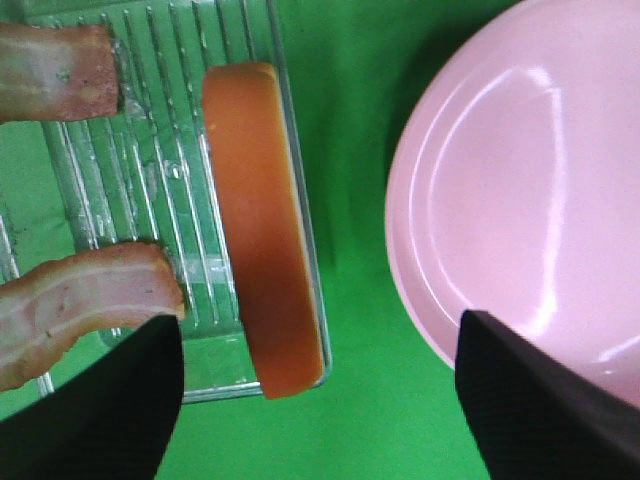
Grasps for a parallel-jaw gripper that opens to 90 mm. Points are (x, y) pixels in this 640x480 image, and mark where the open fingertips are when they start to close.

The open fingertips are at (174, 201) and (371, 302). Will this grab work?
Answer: Yes

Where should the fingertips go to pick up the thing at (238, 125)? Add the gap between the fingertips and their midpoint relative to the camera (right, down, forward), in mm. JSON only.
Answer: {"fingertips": [[210, 236], [337, 219]], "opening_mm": 46, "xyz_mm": [-16, 3, 175]}

